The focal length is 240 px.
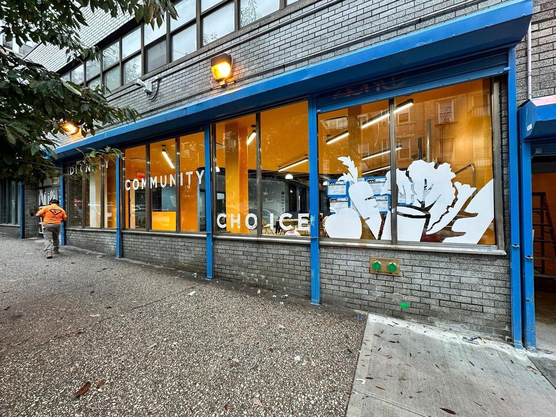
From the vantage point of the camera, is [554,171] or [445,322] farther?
[554,171]

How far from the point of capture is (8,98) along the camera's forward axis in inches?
97.4

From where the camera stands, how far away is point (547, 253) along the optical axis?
4.55 meters

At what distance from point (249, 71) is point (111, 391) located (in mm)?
5104

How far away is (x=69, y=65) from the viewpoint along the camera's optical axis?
9273 millimetres

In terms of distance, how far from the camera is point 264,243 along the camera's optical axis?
4.45 m

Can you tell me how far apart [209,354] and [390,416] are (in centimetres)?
178

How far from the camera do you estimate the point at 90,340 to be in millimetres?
2799

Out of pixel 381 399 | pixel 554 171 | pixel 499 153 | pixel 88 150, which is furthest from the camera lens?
pixel 88 150

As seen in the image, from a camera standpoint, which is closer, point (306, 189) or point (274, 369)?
point (274, 369)

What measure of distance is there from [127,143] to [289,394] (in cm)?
728

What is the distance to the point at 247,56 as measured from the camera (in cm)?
469

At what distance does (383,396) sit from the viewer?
2.02 metres

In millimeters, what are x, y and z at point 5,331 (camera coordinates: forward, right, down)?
(2975, -3442, 1555)

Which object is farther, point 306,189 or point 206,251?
point 206,251

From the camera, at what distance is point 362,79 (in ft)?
11.5

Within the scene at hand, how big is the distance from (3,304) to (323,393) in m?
5.05

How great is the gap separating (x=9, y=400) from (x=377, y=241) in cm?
424

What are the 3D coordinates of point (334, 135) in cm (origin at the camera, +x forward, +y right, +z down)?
(412, 99, -128)

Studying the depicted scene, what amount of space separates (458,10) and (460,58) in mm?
664

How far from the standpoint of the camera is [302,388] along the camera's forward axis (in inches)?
83.0

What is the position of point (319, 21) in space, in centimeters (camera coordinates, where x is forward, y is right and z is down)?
(396, 69, -315)

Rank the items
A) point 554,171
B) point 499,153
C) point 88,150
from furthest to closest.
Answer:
1. point 88,150
2. point 554,171
3. point 499,153
